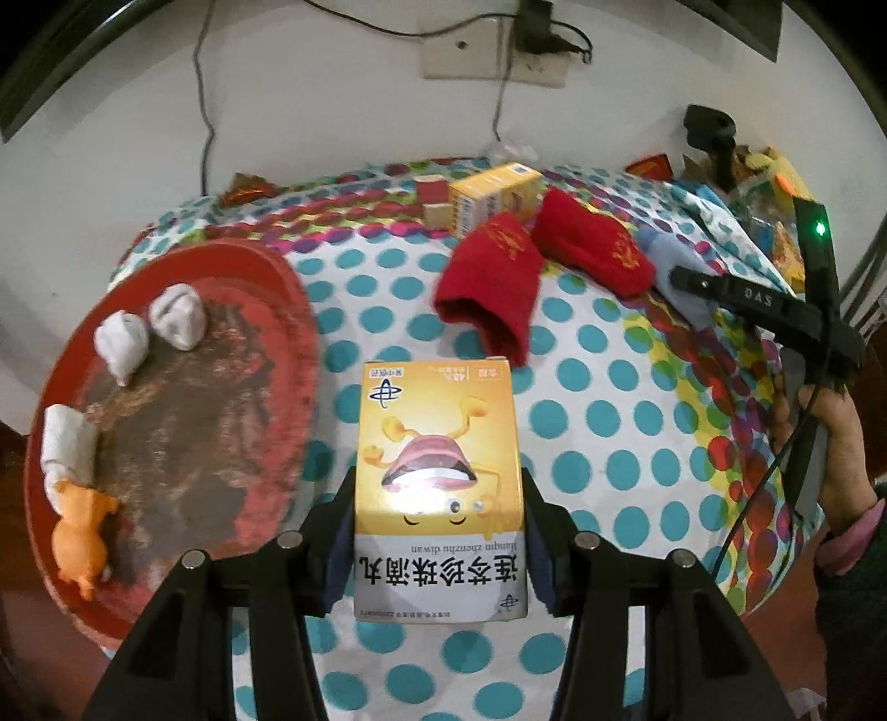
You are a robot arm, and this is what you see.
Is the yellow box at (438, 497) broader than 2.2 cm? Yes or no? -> Yes.
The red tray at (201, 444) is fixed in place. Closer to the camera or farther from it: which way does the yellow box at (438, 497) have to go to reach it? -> Farther.
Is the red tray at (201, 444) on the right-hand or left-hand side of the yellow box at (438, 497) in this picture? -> Left.
